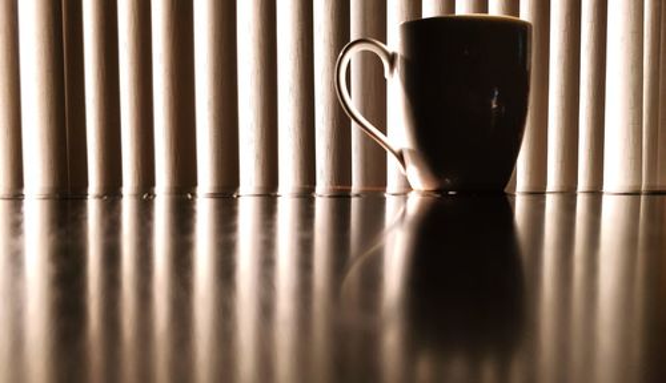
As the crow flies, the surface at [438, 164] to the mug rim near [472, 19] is 0.093m.
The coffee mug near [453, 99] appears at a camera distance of 0.678m.
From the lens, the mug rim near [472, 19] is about 0.680m away.
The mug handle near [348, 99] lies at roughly 0.734m from the camera.
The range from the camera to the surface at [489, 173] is 0.683m.
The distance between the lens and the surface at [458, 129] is 0.678m.
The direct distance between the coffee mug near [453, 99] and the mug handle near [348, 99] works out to 0.086m.
